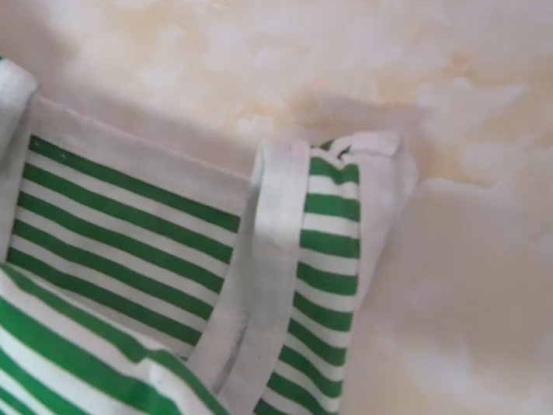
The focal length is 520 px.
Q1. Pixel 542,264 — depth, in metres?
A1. 0.157 metres

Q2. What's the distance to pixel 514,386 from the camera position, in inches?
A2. 6.1 inches

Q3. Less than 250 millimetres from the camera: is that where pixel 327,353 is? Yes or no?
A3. Yes

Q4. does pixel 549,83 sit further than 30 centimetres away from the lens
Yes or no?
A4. No

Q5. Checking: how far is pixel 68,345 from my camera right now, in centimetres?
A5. 10.0 centimetres

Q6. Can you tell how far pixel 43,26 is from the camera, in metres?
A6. 0.178 metres

